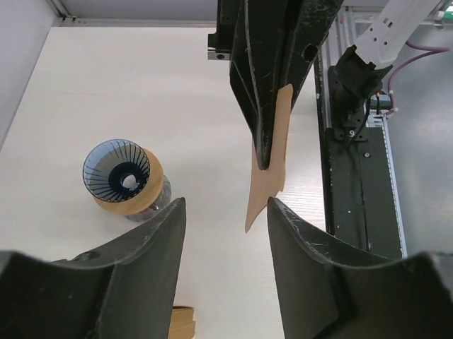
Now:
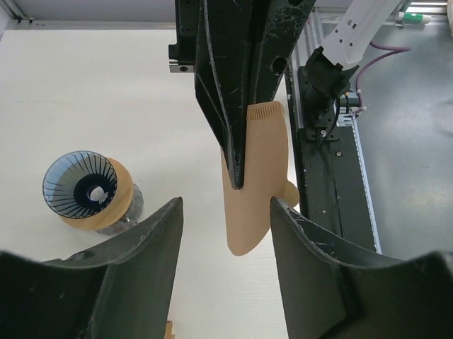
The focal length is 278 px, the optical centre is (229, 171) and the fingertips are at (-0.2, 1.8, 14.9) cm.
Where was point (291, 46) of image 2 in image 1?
[322, 34]
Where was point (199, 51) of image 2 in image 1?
[236, 39]
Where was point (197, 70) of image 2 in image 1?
[233, 58]
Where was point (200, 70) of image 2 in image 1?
[236, 58]
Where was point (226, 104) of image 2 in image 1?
[258, 87]
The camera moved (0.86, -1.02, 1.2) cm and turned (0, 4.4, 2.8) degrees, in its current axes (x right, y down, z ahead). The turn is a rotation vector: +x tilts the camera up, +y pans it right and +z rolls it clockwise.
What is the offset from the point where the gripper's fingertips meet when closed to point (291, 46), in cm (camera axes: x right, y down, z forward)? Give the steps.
Same point in image 1: (322, 34)
Lens distortion: too large to triangulate
Depth by eye ≈ 14.0 cm
Right of the camera = (x - centre x) · depth / focal length = (291 - 229) · 14.0 / 278 = 3.1 cm
Down from the camera = (y - centre y) · depth / focal length = (46 - 171) · 14.0 / 278 = -6.3 cm
Offset = (right, down, depth) - fingertips = (3.1, -6.3, 14.0) - (-0.2, 1.8, 14.9) = (3.3, -8.1, -0.9) cm
If I closed now, would that point be between the fingertips? no
